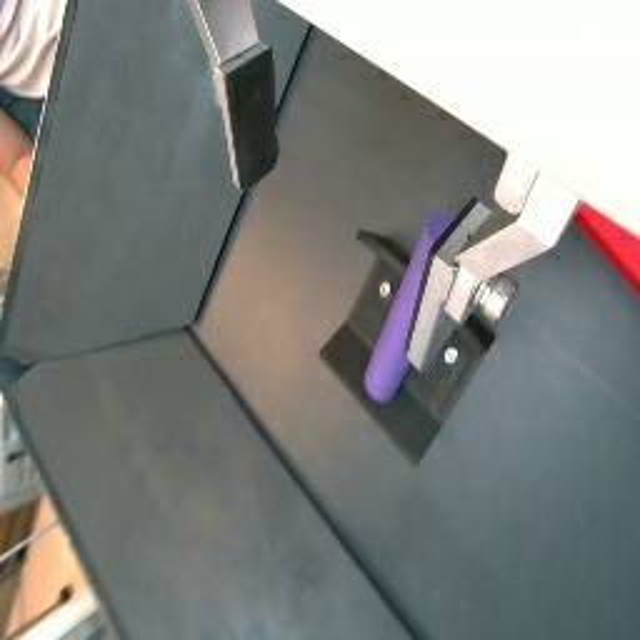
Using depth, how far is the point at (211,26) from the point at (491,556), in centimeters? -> ~37.6 cm
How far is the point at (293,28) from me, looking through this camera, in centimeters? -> ~39.9 cm
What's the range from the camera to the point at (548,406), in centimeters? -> ~32.2 cm
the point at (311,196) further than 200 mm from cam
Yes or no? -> yes
